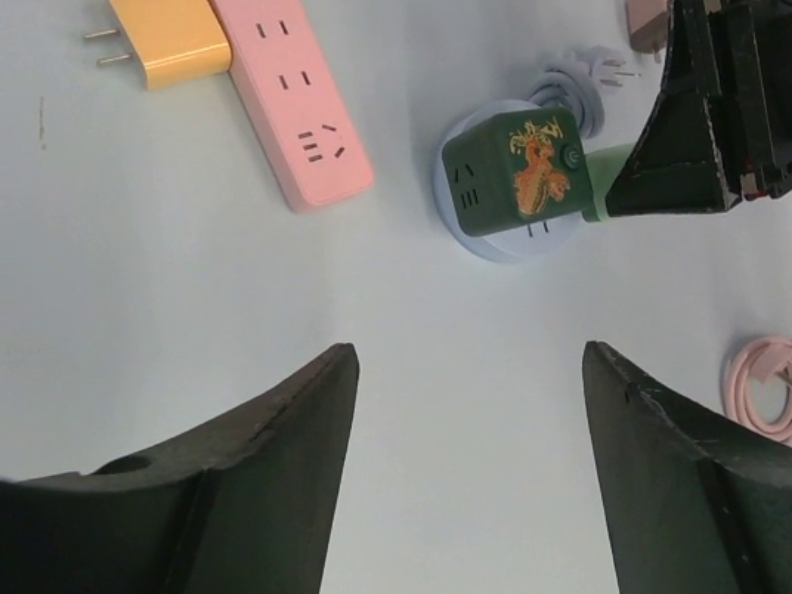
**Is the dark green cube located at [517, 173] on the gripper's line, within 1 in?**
No

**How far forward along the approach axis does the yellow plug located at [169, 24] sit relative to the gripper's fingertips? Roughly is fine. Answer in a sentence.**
Counting only the direction the gripper points, the yellow plug located at [169, 24] is ahead of the jaw tips by 19 cm.

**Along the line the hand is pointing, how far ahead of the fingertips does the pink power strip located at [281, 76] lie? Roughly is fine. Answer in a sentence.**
The gripper's remaining advance to be level with the pink power strip located at [281, 76] is 19 cm.

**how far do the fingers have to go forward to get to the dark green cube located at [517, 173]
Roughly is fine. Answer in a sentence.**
The remaining forward travel before the fingers are even with the dark green cube located at [517, 173] is 14 cm.

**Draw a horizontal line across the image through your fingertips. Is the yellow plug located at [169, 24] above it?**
Yes.

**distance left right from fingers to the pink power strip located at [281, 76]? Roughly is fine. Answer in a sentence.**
To line the gripper up with the pink power strip located at [281, 76], it needs to move 10 cm to the left.

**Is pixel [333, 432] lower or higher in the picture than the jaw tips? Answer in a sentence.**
Pixel [333, 432] is lower in the picture.

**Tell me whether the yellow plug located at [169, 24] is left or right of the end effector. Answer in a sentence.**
For alignment with the yellow plug located at [169, 24], the direction of travel is left.

